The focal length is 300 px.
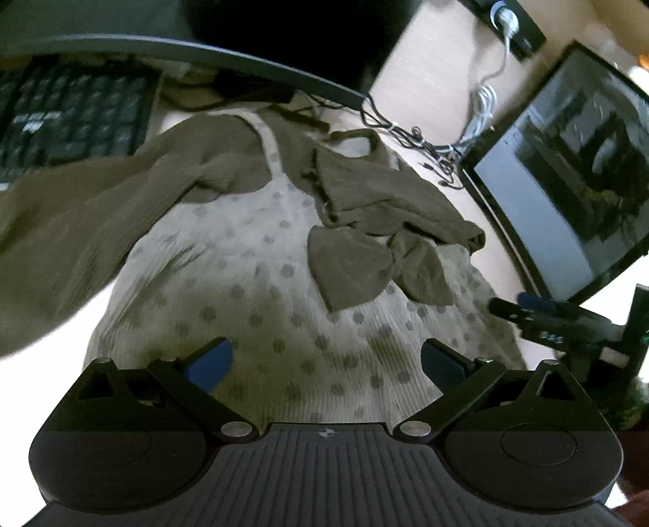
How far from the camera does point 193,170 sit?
0.602 ft

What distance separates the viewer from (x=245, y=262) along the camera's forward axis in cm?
20.6

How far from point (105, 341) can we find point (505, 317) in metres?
0.344

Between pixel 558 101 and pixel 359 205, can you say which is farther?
pixel 558 101

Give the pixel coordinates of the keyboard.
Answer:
(68, 118)

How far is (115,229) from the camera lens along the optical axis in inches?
6.09

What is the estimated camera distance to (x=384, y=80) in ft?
1.456

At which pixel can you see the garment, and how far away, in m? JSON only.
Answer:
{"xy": [283, 292], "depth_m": 0.209}

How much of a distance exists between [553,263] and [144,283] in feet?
1.729

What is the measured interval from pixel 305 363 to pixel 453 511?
15.6 centimetres

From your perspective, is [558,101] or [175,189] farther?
[558,101]

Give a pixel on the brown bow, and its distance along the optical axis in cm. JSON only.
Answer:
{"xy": [365, 271], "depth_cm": 23.9}

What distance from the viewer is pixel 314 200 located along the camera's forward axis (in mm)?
275

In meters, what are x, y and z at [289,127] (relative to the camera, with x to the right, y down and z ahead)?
(-0.035, -0.137, 0.268)

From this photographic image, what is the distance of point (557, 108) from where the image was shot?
36.9 centimetres

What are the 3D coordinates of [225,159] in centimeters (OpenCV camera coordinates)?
(-7.6, -8.4, 21.4)

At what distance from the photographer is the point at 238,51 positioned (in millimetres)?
191

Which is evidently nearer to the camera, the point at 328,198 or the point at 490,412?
the point at 490,412

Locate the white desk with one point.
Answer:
(48, 365)

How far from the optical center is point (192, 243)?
17.9 centimetres

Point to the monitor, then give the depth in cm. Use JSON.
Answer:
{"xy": [568, 194], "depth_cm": 37.4}

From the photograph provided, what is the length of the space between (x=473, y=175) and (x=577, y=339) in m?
0.432
